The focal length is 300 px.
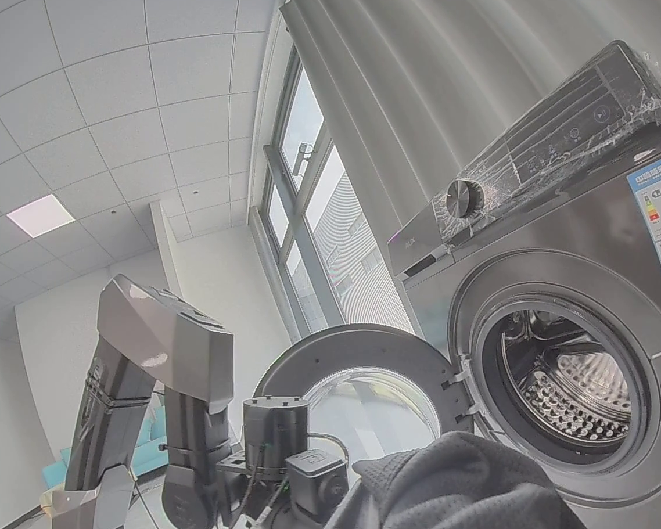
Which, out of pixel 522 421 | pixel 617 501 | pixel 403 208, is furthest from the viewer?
pixel 403 208

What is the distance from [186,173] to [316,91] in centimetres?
210.9

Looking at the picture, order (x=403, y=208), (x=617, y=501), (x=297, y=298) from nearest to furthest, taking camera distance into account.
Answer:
(x=617, y=501) → (x=403, y=208) → (x=297, y=298)

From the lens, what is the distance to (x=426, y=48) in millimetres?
923

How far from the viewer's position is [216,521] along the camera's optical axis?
197 millimetres

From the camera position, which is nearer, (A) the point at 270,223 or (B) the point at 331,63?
(B) the point at 331,63

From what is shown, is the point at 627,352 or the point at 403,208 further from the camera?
the point at 403,208

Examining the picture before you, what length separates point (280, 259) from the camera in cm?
413.0

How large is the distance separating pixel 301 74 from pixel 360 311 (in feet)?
6.747

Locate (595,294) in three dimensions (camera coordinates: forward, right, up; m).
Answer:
(0.270, 0.311, -0.024)

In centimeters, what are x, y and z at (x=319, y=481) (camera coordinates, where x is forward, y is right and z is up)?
(15.0, -1.2, -12.6)

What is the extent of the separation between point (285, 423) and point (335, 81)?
1570 millimetres

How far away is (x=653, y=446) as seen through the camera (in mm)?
190

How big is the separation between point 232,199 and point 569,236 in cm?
403.6

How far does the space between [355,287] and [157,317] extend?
7.745 ft

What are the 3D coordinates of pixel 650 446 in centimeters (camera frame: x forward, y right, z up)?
(19.4, 39.3, -21.5)

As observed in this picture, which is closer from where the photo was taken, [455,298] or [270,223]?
[455,298]

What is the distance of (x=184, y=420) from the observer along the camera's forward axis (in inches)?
8.96

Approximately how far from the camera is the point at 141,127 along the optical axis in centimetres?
236.5

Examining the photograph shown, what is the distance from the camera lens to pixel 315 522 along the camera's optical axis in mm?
145

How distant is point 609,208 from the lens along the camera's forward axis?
0.233 meters

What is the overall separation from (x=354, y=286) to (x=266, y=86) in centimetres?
192.9

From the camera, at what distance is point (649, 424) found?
0.657 feet
